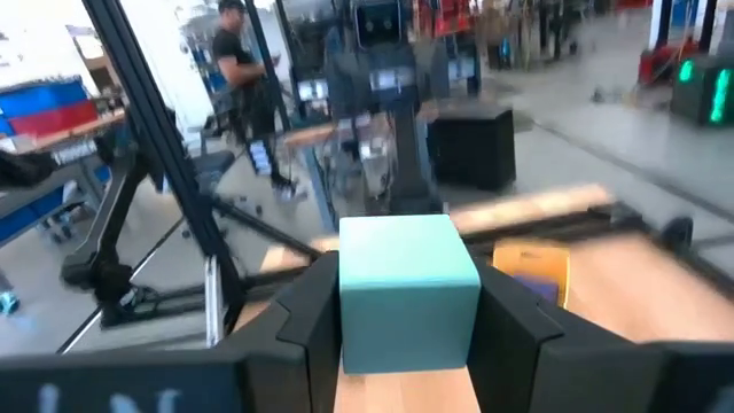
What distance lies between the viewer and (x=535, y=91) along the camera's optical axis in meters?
4.744

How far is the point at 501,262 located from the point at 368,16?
39.7 cm

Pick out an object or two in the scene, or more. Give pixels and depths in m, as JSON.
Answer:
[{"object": "mint-teal block", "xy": [408, 290], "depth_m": 0.081}]

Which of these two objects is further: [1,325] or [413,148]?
[1,325]

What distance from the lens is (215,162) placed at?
9.684ft

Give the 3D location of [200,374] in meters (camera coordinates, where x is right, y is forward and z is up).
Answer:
(-0.015, 0.034, -0.016)

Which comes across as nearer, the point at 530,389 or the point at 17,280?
the point at 530,389

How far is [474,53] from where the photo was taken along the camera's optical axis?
36.8cm

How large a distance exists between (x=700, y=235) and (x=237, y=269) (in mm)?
2158

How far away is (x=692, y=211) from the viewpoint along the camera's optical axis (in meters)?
1.948

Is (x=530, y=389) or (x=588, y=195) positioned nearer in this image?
(x=530, y=389)

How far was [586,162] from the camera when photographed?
2.727 m

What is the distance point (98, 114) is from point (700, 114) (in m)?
5.140

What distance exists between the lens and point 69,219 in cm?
370.3

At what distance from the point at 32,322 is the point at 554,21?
660.9 centimetres

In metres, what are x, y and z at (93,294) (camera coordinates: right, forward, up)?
(-0.508, 0.682, -0.169)

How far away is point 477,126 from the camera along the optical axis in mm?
2399

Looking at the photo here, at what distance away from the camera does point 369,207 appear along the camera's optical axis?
2.436 meters
